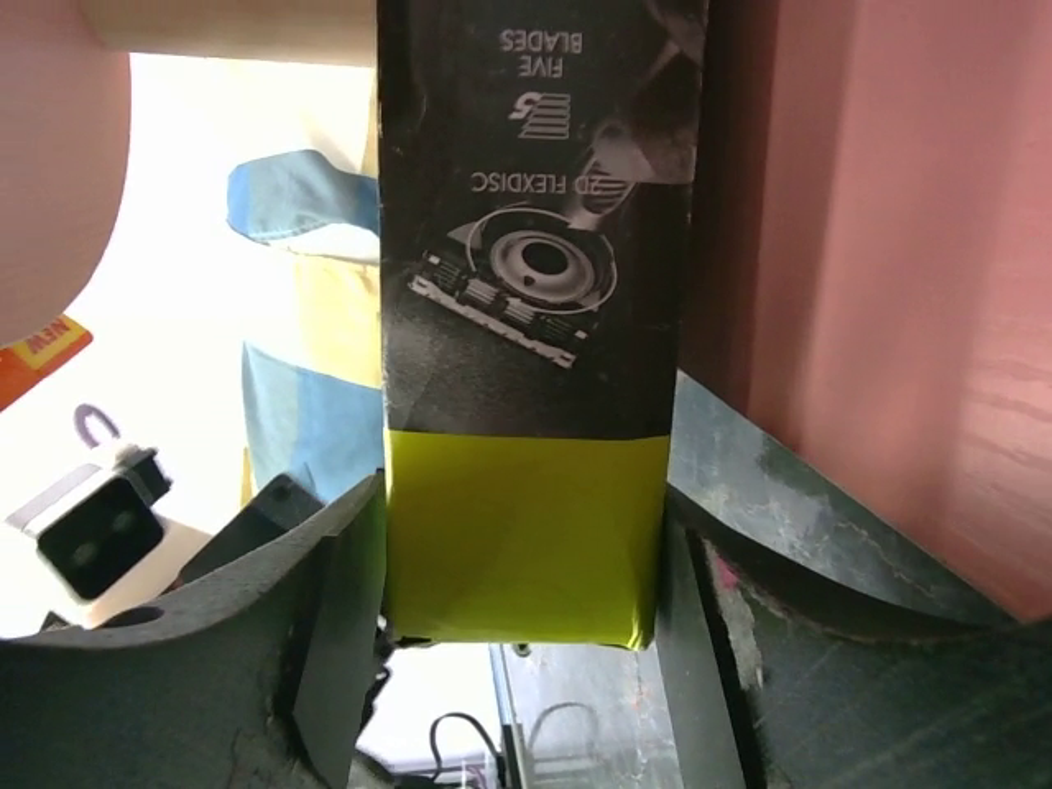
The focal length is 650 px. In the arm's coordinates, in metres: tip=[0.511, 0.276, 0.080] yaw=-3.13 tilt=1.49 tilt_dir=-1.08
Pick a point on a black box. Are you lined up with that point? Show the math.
Black box: at (535, 247)
Spot straight below the gripper: (777, 487)
Gap right in the image ≈ 0.051 m (measured in the arm's xy plane; from this camera angle, the point appears left of the landing spot)
Gap up in the image ≈ 0.035 m
Image right, in the arm's axes = (cos(yaw), sin(yaw)) = (cos(-3.13), sin(-3.13)) = (-1.000, -0.012)
Image up, in the arm's axes = (-sin(yaw), cos(yaw)) = (0.012, -1.000)
Move = gap right × image right + gap up × image up = 0.051 × (-1.000, -0.012) + 0.035 × (0.012, -1.000) = (-0.051, -0.036) m
Target = tip + move = (0.511, 0.276) + (-0.051, -0.036) = (0.460, 0.240) m
Length of the move = √((-0.051)² + (-0.036)²) = 0.062 m
Lined up (within 0.02 m)? 0.062 ≥ 0.02, so no
